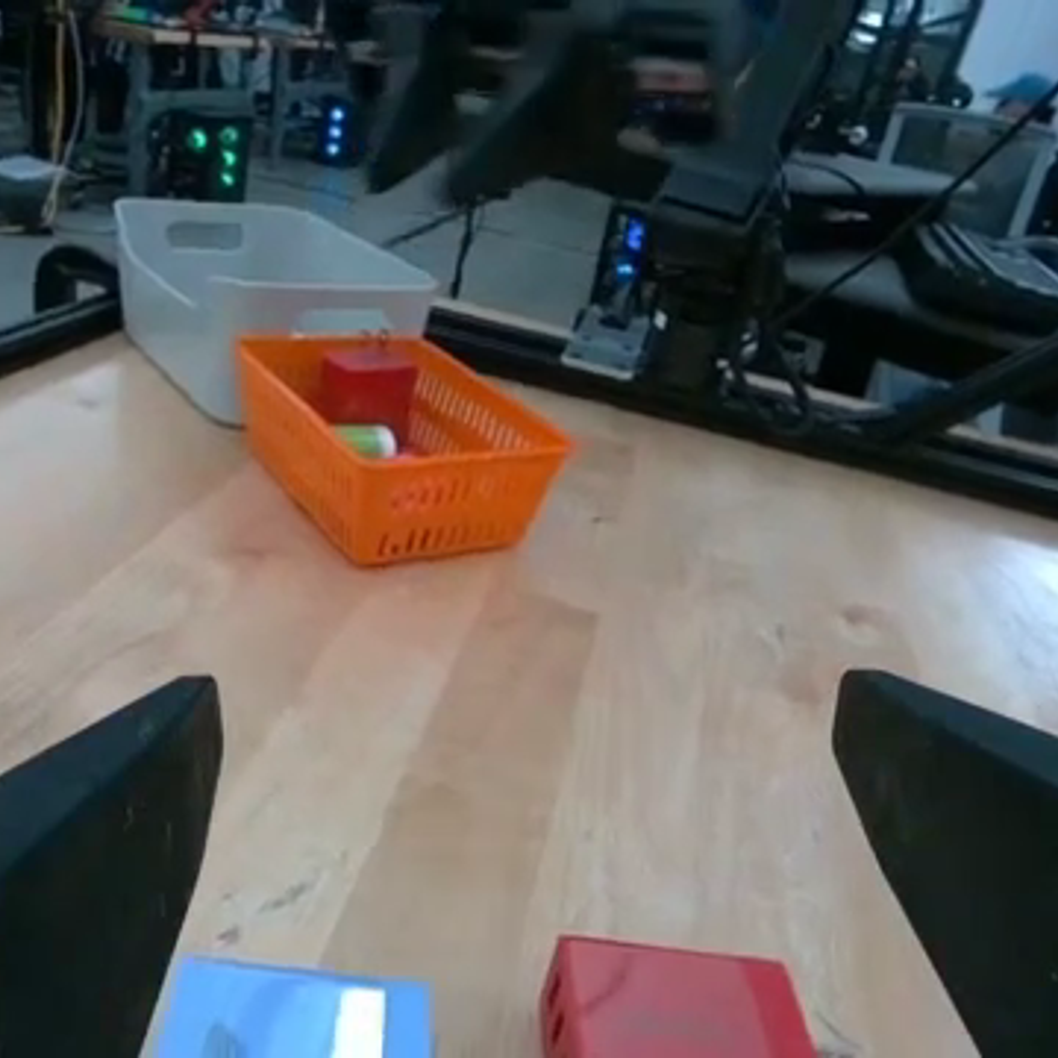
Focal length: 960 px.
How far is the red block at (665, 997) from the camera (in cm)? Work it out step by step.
True size ~ 5.8 cm
Edge pixels: (542, 997), (794, 997)
Apparent size = 794 - 542 = 252 px
Distance from the camera = focal length * true size / apparent size = 960 * 5.8 / 252 = 22.1 cm
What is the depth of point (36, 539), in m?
0.39
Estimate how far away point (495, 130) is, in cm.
34.7
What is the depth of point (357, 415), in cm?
47.4
